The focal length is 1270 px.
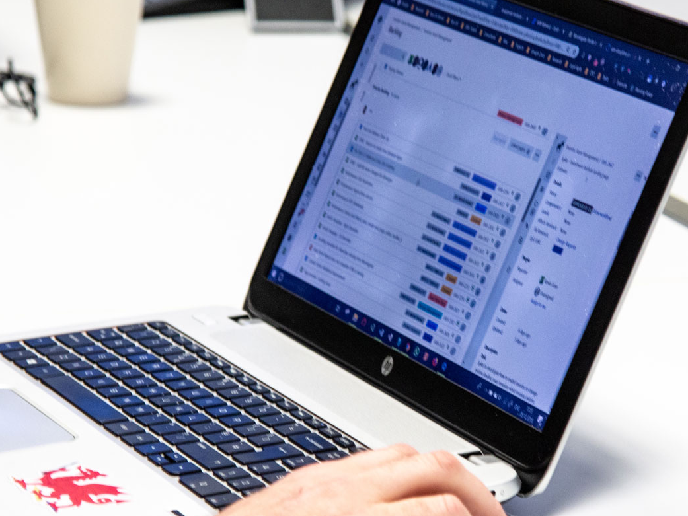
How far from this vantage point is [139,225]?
1193 millimetres

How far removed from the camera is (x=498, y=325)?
0.79 metres

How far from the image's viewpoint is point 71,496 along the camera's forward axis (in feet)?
2.32

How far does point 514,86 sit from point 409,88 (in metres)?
0.09

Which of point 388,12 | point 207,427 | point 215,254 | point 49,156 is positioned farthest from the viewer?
point 49,156

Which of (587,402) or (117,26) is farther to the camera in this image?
(117,26)

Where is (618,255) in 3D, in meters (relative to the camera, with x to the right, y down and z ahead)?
(0.16, 0.00, 0.73)

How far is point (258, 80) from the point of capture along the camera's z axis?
1671 mm

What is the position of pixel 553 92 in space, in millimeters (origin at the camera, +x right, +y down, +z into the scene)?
(132, -104, 795)

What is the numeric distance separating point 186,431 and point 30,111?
844 millimetres

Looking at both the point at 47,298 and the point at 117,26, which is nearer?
the point at 47,298

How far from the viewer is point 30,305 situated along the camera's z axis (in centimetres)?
102

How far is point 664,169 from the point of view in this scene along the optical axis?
2.36 feet

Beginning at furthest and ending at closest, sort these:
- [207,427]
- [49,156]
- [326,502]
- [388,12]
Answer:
[49,156] → [388,12] → [207,427] → [326,502]

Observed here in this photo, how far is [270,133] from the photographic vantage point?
4.80 feet

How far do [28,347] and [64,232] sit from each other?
0.30 metres

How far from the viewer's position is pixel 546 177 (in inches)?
30.8

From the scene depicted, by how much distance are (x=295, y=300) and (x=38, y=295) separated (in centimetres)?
24

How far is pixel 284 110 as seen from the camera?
1.55 m

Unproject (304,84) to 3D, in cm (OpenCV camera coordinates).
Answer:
(-5, -22, 166)

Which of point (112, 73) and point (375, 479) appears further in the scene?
point (112, 73)

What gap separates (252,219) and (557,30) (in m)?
0.48

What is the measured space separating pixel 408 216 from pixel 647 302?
1.02ft
